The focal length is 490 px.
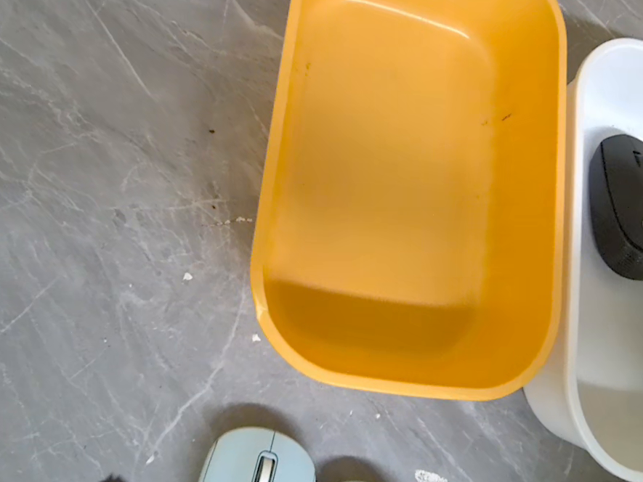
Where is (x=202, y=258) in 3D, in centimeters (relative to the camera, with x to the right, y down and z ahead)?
(-6.6, 0.9, 28.2)

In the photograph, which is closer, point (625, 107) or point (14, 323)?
point (14, 323)

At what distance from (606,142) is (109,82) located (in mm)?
320

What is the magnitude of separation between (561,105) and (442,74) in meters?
0.09

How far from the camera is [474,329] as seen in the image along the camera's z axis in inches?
11.71

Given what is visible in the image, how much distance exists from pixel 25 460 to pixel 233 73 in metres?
0.22

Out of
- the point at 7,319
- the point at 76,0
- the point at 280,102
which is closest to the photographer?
the point at 280,102

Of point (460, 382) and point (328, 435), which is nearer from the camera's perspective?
point (460, 382)

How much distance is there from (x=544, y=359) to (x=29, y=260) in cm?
26.9

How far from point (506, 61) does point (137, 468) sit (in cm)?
32.0

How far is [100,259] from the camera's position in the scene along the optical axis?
271 millimetres

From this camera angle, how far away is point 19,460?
0.25m

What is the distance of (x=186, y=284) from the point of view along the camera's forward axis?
27.8cm

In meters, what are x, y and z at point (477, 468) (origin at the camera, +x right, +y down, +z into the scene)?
(0.096, 0.130, 0.293)

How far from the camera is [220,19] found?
307 millimetres

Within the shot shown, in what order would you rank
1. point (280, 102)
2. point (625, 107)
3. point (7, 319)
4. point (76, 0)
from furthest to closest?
1. point (625, 107)
2. point (76, 0)
3. point (7, 319)
4. point (280, 102)

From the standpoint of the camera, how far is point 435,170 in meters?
0.32

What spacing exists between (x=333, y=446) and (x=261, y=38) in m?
0.24

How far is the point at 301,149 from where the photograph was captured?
0.30 meters

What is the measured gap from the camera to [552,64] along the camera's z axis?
28.1cm

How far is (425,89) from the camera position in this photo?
0.32m

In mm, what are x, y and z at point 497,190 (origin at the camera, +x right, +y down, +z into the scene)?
(116, -31, 312)
